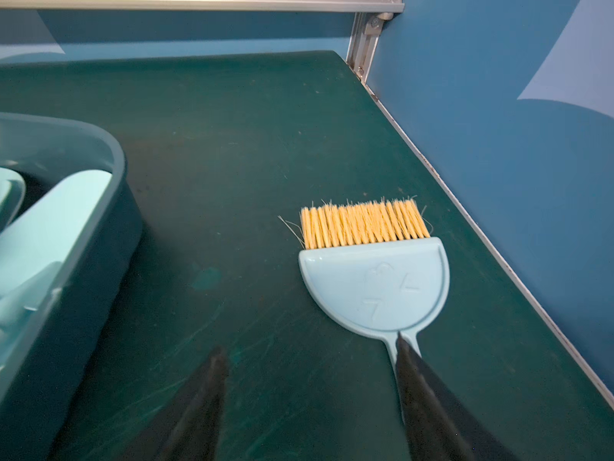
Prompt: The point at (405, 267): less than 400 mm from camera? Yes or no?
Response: Yes.

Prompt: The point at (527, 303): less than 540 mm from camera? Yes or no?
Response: Yes.

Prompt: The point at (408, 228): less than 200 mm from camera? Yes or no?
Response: No.

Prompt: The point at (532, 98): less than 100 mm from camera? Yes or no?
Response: No.

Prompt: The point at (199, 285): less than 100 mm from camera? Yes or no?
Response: No.

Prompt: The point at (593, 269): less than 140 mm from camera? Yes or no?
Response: No.

